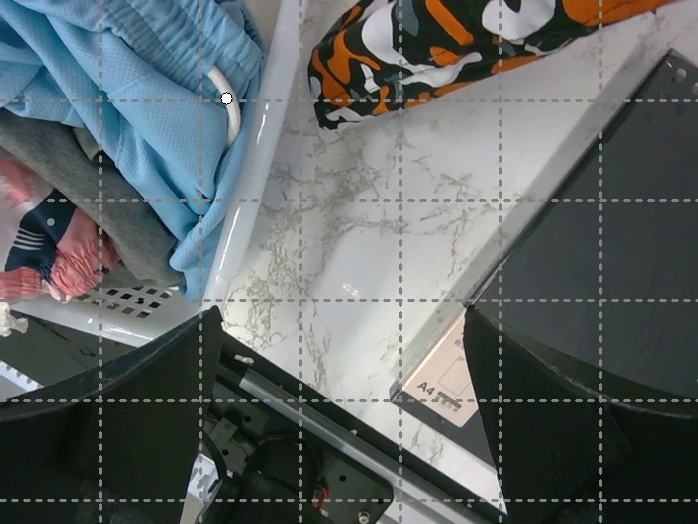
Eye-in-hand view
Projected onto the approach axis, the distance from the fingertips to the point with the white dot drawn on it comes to 11.8 cm.
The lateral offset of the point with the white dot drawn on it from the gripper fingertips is 5.7 cm to the left.
